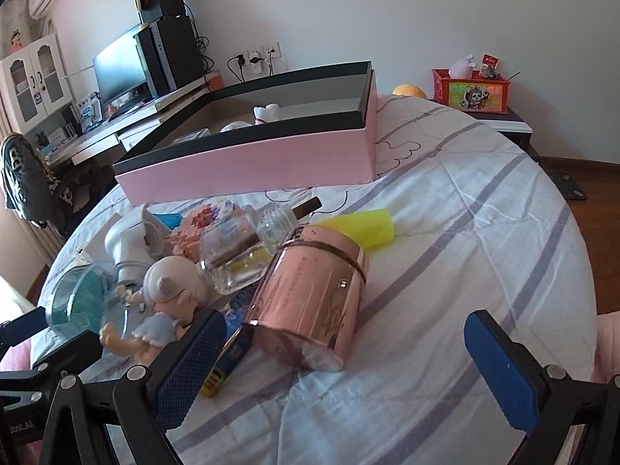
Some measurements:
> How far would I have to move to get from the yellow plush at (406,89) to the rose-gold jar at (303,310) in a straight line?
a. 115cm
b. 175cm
a.
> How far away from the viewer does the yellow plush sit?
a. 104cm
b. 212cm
a.
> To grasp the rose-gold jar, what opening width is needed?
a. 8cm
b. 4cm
b.
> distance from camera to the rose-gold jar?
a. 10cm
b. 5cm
a.
